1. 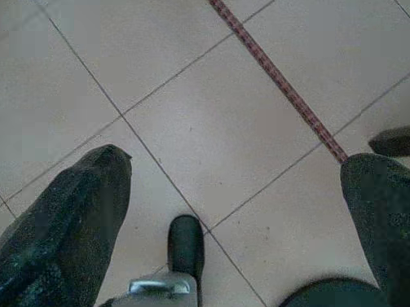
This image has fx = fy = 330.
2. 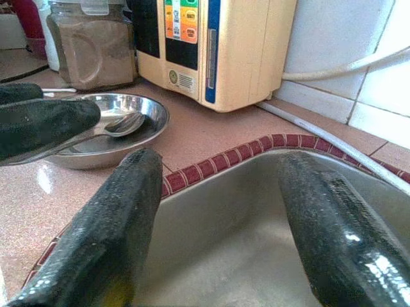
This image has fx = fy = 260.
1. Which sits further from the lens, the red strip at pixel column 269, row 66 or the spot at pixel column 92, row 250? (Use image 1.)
red strip at pixel column 269, row 66
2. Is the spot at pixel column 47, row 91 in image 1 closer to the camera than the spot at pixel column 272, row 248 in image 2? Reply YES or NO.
NO
